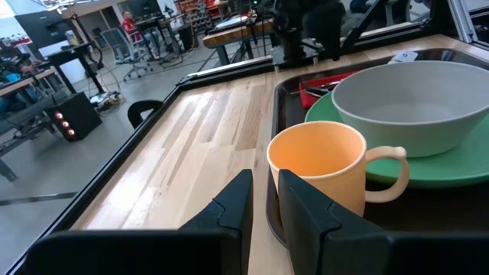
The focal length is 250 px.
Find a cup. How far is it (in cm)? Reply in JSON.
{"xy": [318, 149], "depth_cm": 25.3}
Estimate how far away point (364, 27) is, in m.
0.639
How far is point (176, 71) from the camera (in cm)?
447.1
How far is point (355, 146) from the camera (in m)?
0.218
